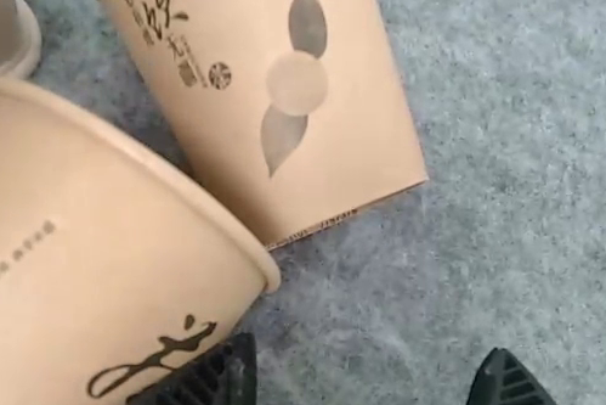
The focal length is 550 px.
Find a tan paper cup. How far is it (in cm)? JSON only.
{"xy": [268, 71], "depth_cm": 11.6}
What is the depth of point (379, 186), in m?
0.121
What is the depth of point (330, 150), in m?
0.118
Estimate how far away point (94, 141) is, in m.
0.090
